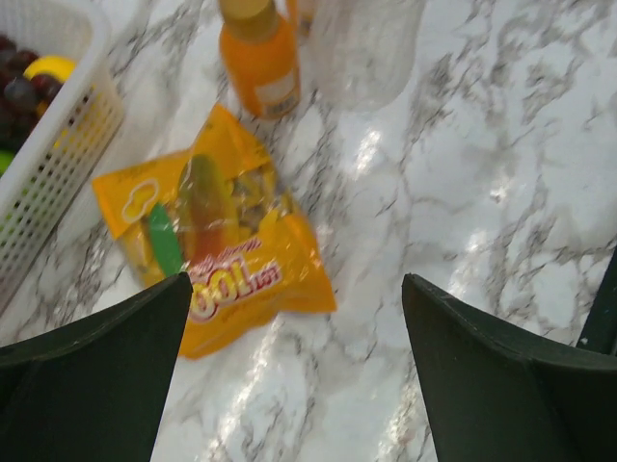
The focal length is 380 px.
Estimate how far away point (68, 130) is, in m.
0.288
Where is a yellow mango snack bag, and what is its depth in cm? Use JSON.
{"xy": [206, 211], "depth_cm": 27.4}
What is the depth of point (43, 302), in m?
0.335
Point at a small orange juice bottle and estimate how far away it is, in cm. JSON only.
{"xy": [257, 38], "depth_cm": 27.1}
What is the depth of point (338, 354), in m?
0.317
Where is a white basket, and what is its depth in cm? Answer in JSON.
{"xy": [56, 159], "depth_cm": 29.2}
